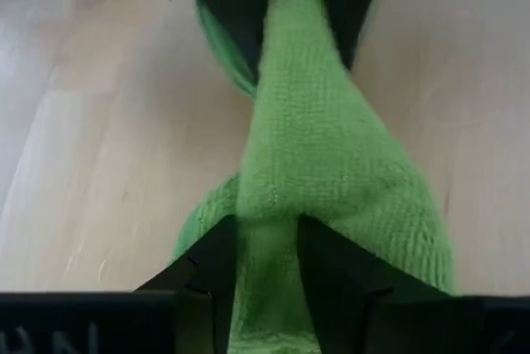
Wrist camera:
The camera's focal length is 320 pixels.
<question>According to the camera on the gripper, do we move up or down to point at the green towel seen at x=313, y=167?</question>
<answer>up</answer>
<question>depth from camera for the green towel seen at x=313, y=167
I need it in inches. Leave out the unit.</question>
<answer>4.1</answer>
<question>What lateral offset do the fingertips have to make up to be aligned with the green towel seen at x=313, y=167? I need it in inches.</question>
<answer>0.6 right</answer>
